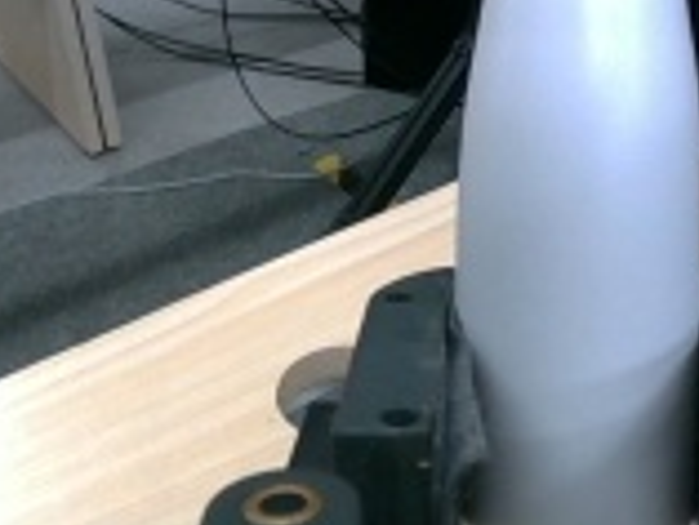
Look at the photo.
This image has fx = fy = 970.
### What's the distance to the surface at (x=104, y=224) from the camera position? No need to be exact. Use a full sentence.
Looking through the camera, the surface at (x=104, y=224) is about 1.6 meters away.

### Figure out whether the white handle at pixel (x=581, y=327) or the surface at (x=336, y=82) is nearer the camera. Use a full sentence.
For the surface at (x=336, y=82) versus the white handle at pixel (x=581, y=327), closer to the camera is the white handle at pixel (x=581, y=327).

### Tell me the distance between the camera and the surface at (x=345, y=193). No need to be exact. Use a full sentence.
The surface at (x=345, y=193) lies at roughly 1.6 meters from the camera.

